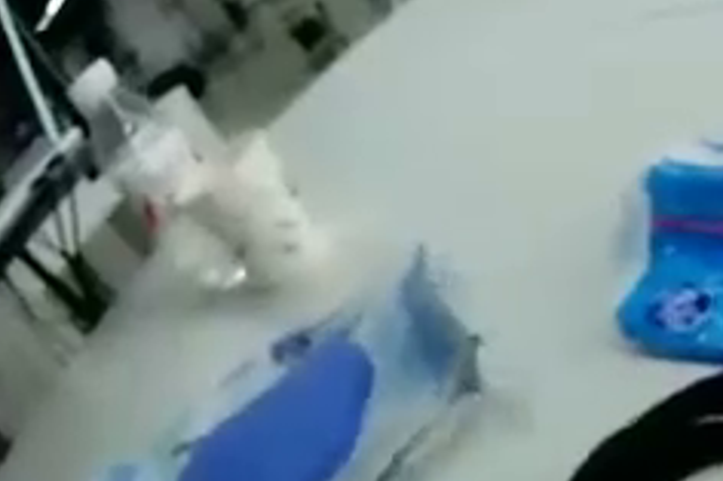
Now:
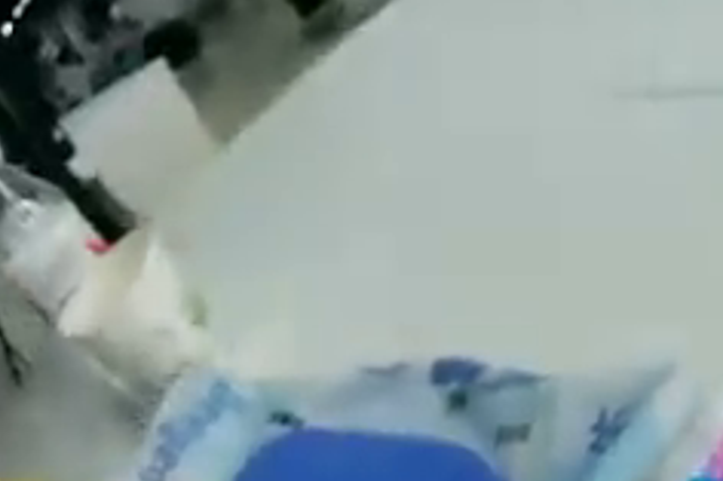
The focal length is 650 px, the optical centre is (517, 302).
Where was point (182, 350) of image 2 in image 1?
[279, 213]
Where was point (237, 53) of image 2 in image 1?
[241, 88]
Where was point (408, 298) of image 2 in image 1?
[462, 167]
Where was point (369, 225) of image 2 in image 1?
[420, 136]
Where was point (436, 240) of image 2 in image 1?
[479, 131]
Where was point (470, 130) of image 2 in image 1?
[495, 66]
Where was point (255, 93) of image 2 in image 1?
[264, 127]
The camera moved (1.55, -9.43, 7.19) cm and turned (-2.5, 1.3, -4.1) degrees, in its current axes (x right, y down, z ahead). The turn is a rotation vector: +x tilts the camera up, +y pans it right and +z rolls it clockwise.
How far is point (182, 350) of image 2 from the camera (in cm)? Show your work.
In image 1: (279, 213)
Lens distortion: too large to triangulate
Depth ~ 26.4 cm
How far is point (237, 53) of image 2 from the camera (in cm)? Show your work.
In image 1: (241, 88)
Lens distortion: too large to triangulate
Depth ~ 357.2 cm
